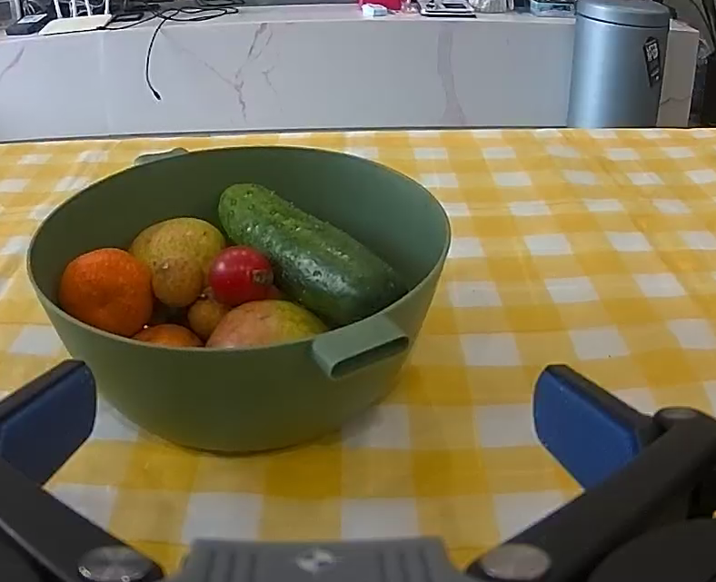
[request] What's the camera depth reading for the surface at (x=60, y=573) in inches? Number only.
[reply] 2.2
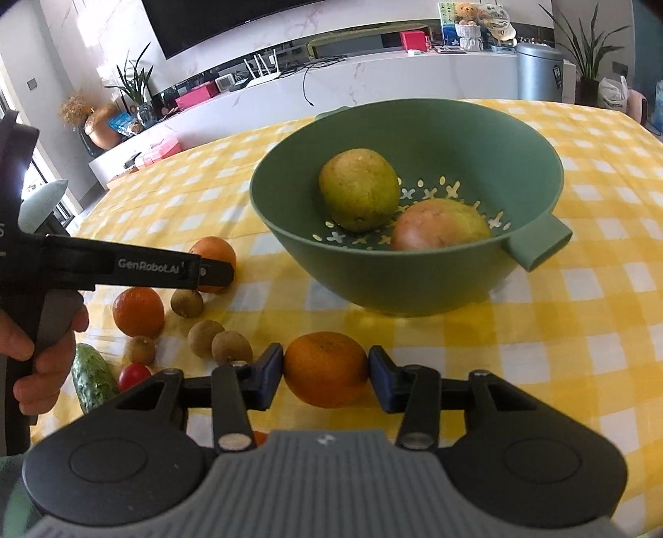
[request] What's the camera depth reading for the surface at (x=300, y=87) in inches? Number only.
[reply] 55.3
